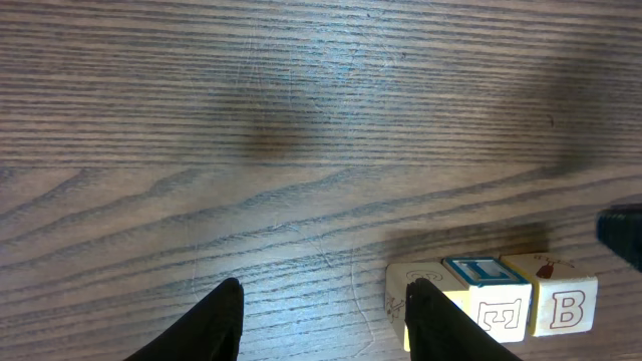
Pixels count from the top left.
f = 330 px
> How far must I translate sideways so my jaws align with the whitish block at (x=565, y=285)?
11 cm to the right
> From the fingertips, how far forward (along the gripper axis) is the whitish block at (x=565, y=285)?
~4 cm
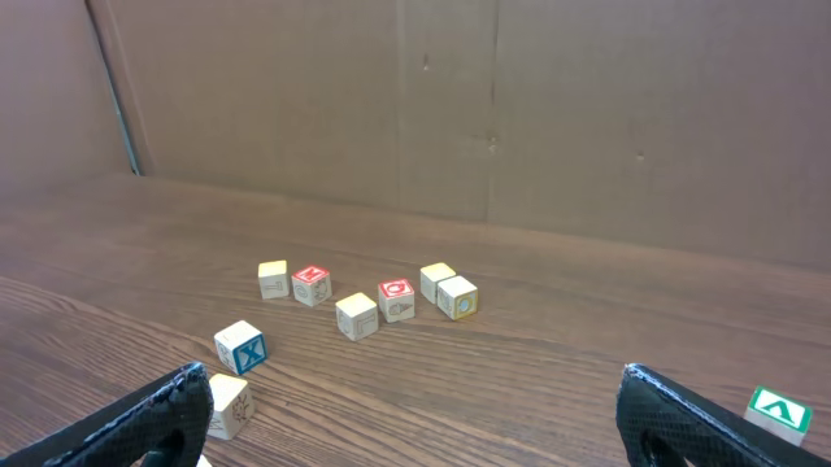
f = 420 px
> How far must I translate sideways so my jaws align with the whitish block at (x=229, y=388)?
14 cm to the left
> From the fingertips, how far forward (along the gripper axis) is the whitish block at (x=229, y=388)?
~16 cm
